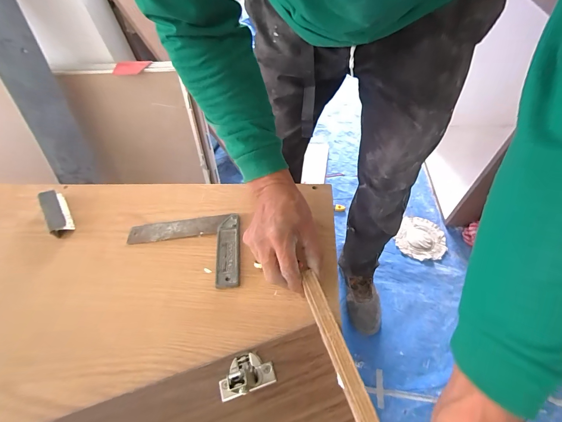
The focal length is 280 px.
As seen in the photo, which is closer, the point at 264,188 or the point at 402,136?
the point at 264,188

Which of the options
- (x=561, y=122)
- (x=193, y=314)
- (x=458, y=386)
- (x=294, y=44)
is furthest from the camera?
(x=294, y=44)

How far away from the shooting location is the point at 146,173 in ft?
3.533

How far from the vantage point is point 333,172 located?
52.48 inches

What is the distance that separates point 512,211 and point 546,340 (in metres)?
0.088

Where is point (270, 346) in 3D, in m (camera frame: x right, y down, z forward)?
(-0.012, 0.162, 0.331)

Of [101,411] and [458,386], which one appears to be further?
[101,411]

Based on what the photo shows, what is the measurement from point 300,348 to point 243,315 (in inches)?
3.50

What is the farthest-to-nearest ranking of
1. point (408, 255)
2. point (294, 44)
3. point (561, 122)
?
1. point (408, 255)
2. point (294, 44)
3. point (561, 122)

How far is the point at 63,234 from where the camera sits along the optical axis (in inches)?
18.29

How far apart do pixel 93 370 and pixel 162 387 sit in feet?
0.361

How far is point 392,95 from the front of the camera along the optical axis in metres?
0.505

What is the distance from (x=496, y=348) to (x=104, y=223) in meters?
0.539

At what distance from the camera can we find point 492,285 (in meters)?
0.215

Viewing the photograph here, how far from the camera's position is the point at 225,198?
488 mm

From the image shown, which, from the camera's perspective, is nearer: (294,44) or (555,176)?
(555,176)

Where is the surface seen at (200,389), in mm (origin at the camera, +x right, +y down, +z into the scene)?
(-89, 198, 308)

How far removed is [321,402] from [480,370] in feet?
0.546

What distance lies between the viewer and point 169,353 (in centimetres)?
35.5

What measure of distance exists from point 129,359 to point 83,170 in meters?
0.893

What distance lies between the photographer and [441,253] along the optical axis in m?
1.077

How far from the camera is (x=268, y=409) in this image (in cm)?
29.6

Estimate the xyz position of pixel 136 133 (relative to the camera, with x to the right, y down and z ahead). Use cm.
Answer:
(-54.1, -29.1, 103.6)
